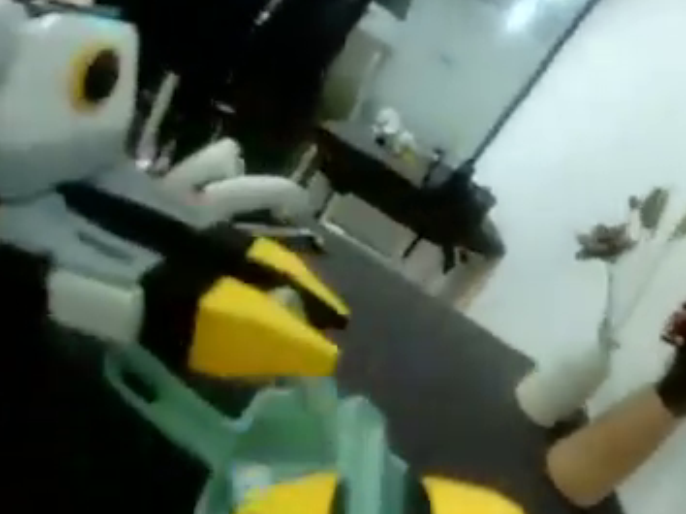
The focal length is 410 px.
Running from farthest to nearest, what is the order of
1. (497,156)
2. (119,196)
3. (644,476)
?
(497,156), (644,476), (119,196)

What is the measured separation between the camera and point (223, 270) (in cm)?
15.5

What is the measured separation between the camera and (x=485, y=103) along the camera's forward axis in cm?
204.7

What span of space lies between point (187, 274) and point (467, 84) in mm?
2257

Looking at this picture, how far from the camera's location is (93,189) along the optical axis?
0.138 metres

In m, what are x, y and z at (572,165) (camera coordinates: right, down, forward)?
(0.663, -0.280, 1.038)

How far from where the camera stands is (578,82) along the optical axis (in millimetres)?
1345

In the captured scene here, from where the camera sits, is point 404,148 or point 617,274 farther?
point 404,148

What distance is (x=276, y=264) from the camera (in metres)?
0.158

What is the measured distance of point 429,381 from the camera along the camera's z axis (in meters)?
0.377

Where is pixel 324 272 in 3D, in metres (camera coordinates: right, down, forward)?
(-0.020, 0.017, 0.442)

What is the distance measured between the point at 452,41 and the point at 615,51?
1016 mm

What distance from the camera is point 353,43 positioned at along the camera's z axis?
6.777 ft

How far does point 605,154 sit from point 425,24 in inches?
59.43

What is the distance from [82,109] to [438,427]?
33.6 cm

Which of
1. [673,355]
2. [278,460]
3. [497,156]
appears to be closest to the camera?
[278,460]

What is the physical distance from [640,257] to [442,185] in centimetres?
81.4

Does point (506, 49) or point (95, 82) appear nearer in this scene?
point (95, 82)

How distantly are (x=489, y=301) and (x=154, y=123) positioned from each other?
177.8 cm

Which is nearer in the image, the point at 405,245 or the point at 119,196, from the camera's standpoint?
the point at 119,196

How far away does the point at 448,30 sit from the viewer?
1.951 metres

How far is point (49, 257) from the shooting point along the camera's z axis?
0.100 meters

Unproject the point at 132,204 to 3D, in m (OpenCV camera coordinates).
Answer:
(-0.084, -0.022, 0.147)
